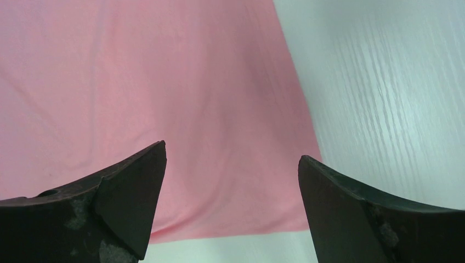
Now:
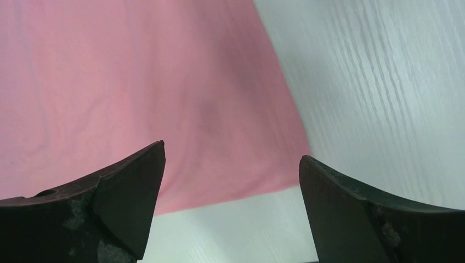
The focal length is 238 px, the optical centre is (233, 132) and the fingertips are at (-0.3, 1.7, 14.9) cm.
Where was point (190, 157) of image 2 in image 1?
[222, 191]
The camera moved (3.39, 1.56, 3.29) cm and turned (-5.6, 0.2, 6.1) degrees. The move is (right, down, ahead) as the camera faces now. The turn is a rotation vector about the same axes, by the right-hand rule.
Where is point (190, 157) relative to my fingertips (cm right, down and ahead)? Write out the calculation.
In image 1: (222, 191)
Lens distortion: small
Corrected for the turn = (222, 191) rotated by (5.6, -0.2, -6.1) degrees = (226, 168)
Shift in x = 226 − 190 = 36 px
Pixels from centre = 226 − 233 = -7 px
Depth = (focal length × move right − pixels from centre × move ahead) / shift = (238 × 3.39 − (-7) × 3.29) / 36 = (806.82 − (-23.03)) / 36 = 829.85 / 36 = 23.1 cm
Right of the camera = (x − centre x) × depth / focal length = (190 − 233) × 23.1 / 238 = -4.2 cm
Down from the camera = (y − centre y) × depth / focal length = (157 − 132) × 23.1 / 238 = 2.4 cm
Offset = (right, down, depth) − fingertips = (-4.2, 2.4, 23.1) − (-0.3, 1.7, 14.9) = (-3.9, 0.7, 8.2) cm
Would the fingertips close on that exact spot? no
